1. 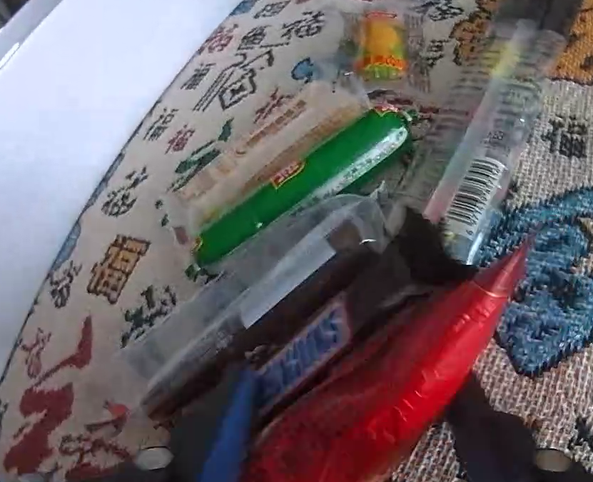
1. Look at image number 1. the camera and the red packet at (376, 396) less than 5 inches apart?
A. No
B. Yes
B
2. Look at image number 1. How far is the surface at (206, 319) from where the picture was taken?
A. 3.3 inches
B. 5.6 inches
B
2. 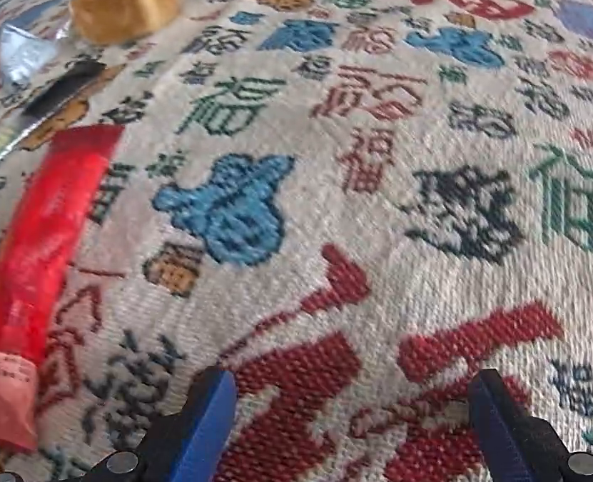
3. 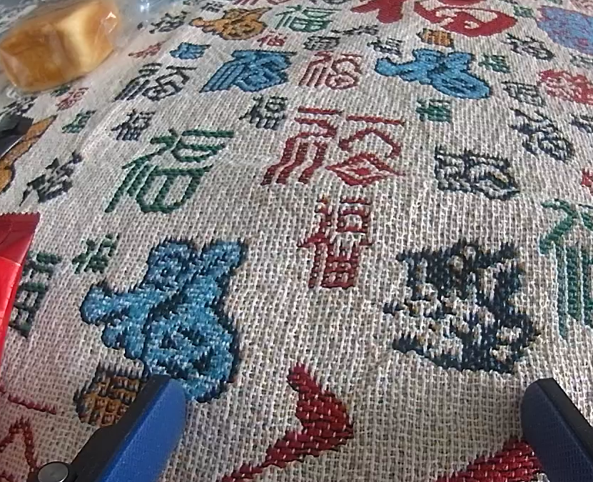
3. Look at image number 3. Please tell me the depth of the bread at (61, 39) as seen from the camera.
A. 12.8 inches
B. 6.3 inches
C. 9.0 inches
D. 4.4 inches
C
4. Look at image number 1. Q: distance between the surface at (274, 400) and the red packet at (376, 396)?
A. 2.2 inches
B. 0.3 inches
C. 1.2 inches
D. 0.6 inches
C
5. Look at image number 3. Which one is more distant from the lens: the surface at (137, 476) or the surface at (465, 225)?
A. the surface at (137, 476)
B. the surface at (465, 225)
B
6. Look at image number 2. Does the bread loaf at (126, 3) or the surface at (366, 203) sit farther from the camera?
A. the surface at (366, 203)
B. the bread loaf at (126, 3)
B
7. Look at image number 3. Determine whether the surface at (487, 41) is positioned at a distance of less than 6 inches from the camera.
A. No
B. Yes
A
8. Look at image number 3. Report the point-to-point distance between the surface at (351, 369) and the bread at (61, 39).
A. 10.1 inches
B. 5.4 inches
A
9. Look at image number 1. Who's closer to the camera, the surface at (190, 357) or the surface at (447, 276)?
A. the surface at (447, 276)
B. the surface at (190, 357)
A
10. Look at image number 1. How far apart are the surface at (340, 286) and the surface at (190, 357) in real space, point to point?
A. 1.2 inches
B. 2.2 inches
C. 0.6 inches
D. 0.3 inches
B
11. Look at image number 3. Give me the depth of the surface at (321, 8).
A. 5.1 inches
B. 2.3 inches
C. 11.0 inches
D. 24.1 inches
C
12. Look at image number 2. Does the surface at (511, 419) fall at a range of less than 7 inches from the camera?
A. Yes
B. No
A
